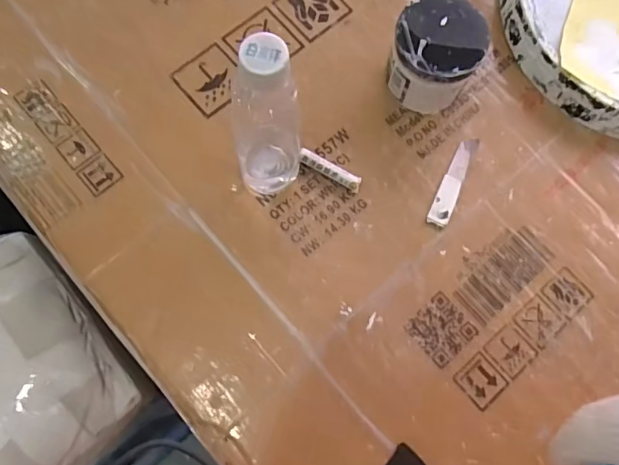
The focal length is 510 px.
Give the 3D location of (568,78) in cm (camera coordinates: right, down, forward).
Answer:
(24.3, -14.5, 47.9)

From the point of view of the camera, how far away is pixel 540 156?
0.499m

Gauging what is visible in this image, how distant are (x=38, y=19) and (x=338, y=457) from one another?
50.0 cm

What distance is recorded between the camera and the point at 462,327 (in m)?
0.457

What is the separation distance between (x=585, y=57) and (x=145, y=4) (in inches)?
17.23

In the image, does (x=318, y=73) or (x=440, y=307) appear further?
(x=318, y=73)

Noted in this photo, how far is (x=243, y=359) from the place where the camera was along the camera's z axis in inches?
17.29

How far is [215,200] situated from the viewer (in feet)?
1.562

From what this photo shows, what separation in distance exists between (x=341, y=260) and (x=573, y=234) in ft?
0.727

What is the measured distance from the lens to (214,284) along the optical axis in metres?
0.456

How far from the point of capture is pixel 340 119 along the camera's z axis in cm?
50.0

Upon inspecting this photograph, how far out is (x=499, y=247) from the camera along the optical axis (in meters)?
0.476

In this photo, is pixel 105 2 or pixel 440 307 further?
pixel 105 2

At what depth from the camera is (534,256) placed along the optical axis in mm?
477

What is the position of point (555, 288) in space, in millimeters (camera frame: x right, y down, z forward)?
(227, 52, 470)

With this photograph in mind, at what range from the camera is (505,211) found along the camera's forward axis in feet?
1.599

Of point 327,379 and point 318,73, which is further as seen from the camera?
point 318,73

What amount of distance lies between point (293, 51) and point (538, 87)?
248mm

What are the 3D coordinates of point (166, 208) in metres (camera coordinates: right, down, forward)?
(-0.132, -0.022, 0.470)

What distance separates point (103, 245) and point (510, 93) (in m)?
0.419

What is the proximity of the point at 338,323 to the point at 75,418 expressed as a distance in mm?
330
